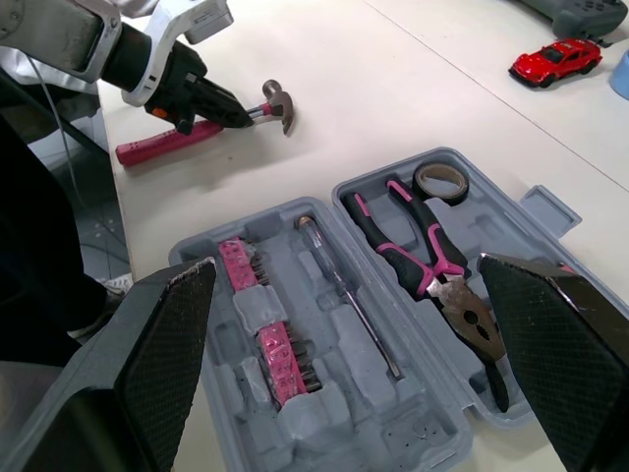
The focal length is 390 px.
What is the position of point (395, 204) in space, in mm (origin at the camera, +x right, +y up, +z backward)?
(64, 27, -306)

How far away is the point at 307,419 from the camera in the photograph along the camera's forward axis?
0.668 ft

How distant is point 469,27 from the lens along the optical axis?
1.671 ft

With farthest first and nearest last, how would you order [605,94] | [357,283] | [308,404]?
[605,94] → [357,283] → [308,404]

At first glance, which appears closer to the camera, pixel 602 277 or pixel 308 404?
pixel 308 404

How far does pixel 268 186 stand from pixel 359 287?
136 mm

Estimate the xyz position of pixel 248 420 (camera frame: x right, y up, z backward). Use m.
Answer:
(-0.036, -0.100, -0.211)

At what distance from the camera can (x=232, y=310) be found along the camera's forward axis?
25.6 cm

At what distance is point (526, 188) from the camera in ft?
1.043

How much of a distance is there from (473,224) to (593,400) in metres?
0.240

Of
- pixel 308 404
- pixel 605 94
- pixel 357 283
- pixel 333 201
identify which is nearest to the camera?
pixel 308 404

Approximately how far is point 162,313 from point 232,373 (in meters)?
0.170

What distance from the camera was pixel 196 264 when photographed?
0.094 meters

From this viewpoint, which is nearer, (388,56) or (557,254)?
(557,254)

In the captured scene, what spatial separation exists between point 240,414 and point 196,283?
15.2 centimetres

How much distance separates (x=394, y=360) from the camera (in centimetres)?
22.6

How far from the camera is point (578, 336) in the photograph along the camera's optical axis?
0.065 m

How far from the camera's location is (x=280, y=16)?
1.808 ft

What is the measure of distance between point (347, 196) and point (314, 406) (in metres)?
0.160

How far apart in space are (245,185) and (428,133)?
7.12 inches

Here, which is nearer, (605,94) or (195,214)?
(195,214)

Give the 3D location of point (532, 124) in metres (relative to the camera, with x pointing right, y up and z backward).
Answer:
(0.213, 0.111, -0.374)

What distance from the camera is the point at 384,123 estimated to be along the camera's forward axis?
384 mm
